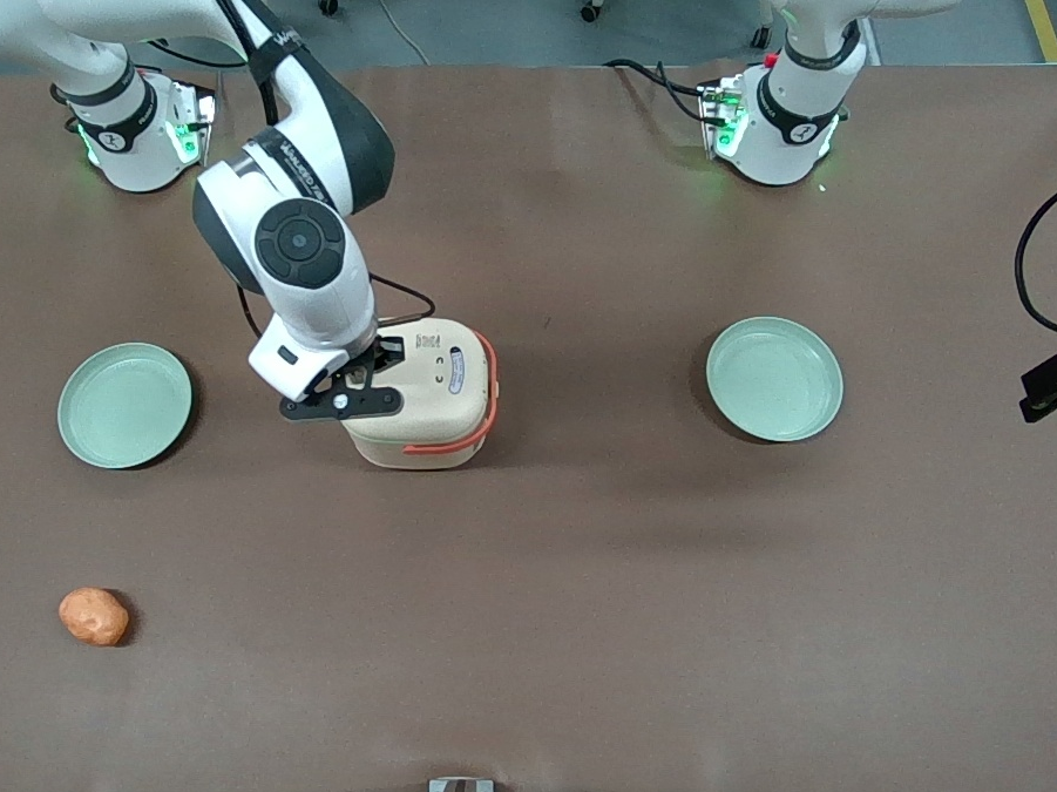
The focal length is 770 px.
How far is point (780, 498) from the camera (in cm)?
109.0
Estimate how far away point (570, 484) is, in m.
1.104
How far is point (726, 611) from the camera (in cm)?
103.7
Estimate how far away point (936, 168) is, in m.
1.285
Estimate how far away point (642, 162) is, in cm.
129.8
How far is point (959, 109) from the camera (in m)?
1.332
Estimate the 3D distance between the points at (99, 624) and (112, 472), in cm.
22.9
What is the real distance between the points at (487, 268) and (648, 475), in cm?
41.4
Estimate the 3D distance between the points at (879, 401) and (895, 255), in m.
0.261
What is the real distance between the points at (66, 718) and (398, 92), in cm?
110.4
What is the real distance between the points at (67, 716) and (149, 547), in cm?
23.5
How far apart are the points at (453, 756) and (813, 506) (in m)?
0.600
